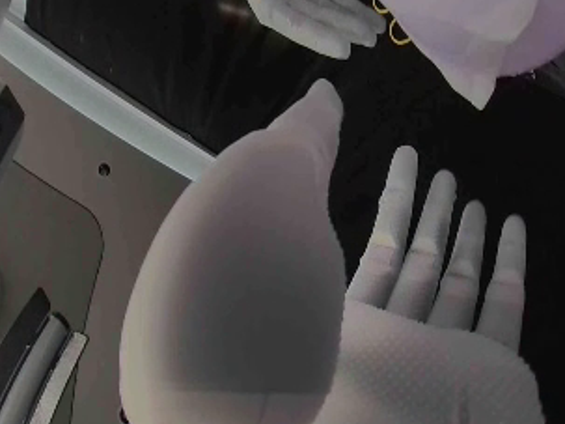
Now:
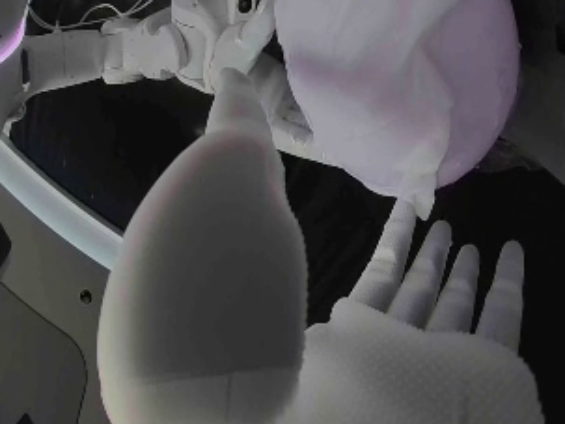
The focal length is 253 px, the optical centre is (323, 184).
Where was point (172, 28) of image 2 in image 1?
out of view
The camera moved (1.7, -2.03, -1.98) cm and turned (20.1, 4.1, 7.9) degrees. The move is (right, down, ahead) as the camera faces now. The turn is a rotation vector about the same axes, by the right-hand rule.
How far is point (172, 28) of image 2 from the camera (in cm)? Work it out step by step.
In image 1: out of view, so can't triangulate
Depth ≈ 27.9 cm
